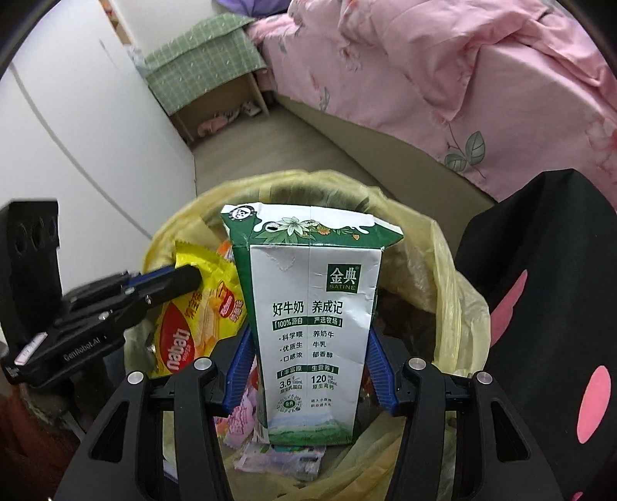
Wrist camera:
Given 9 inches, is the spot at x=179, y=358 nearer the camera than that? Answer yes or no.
yes

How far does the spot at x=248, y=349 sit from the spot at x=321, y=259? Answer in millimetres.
49 millimetres

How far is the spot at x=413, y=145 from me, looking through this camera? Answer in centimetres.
45.1 centimetres

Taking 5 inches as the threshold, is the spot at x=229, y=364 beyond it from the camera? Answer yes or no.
no

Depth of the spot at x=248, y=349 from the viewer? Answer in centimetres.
9.3 centimetres

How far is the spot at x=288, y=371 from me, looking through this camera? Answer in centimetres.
9.8 centimetres

